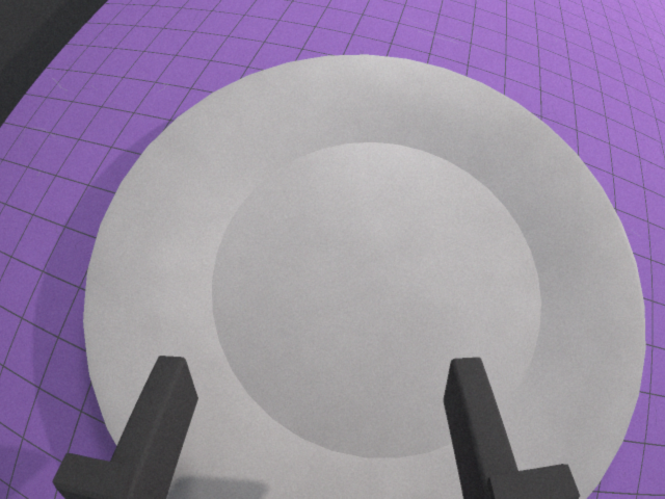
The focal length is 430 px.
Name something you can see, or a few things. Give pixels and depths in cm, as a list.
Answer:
- plate (365, 284): 18.3 cm

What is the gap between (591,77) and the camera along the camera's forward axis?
0.261 meters

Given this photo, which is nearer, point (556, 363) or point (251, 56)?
point (556, 363)

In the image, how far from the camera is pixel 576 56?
0.885 feet

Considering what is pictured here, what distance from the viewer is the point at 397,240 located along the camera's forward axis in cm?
19.3

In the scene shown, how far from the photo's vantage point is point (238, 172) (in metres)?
0.200

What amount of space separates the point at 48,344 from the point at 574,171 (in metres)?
0.277

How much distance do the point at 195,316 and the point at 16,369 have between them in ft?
0.324

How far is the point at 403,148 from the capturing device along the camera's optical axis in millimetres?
215

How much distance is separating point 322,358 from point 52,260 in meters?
0.143

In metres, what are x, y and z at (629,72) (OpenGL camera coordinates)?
(0.240, 0.145, -0.271)

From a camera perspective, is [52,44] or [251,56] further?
[52,44]

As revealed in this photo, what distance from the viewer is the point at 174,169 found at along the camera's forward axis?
19.3 centimetres

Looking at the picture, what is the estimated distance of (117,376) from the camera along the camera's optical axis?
0.151 m

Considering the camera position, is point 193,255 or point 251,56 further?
point 251,56

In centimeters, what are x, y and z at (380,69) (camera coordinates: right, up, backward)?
(2.6, 10.0, -22.4)

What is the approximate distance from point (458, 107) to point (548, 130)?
52 millimetres

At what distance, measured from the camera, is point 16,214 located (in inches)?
7.65
